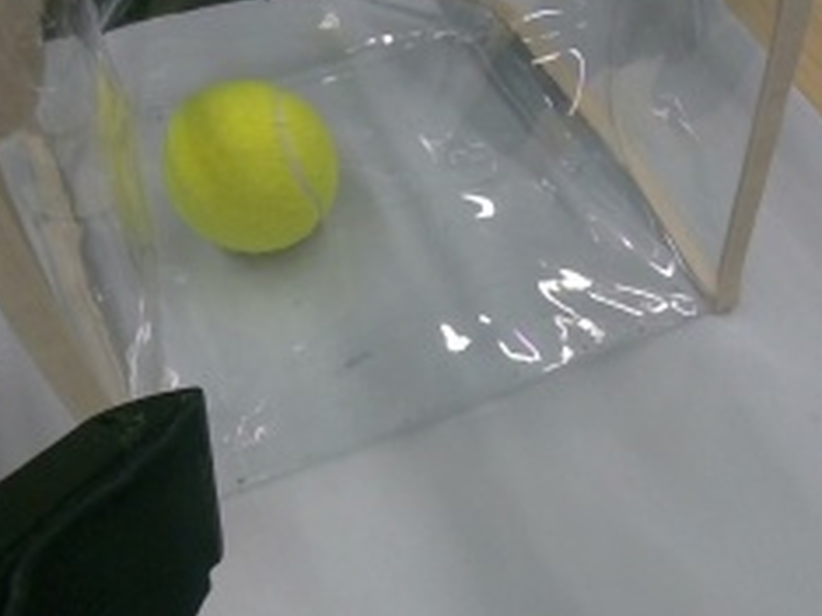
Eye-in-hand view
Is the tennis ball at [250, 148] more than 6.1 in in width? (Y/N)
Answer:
N
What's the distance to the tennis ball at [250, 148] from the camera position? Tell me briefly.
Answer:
I'd say 11.1 in.
